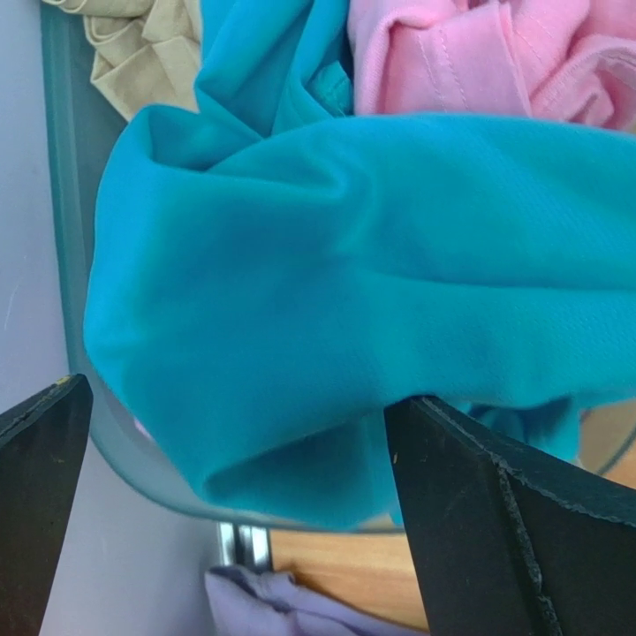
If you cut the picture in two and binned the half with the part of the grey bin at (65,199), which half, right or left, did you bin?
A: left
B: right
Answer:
A: left
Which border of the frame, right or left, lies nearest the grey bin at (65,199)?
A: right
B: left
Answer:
B: left
